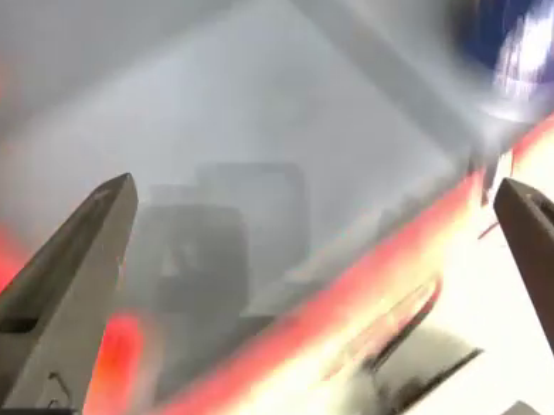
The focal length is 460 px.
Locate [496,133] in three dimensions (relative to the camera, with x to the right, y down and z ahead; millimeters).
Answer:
(101, -34, 215)

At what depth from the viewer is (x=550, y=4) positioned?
17.8cm

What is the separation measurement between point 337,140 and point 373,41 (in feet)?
0.20

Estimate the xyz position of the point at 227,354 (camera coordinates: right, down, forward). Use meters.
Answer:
(-0.019, 0.057, 0.179)

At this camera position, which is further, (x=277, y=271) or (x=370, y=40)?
(x=370, y=40)

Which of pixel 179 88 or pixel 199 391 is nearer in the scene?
pixel 199 391

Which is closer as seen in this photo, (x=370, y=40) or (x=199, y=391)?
(x=199, y=391)

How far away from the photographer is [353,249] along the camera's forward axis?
0.636 feet

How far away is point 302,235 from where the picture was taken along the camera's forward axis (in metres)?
0.20

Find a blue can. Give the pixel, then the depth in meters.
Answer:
(540, 21), 0.186 meters

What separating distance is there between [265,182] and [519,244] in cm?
11.5

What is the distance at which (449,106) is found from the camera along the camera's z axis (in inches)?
8.64

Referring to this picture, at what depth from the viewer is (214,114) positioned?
0.727 feet

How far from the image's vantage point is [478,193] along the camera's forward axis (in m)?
0.22

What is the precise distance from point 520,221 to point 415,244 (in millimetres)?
96

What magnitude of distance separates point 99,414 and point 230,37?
180 millimetres

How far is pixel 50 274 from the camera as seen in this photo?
90 millimetres

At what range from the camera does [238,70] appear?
0.23 m
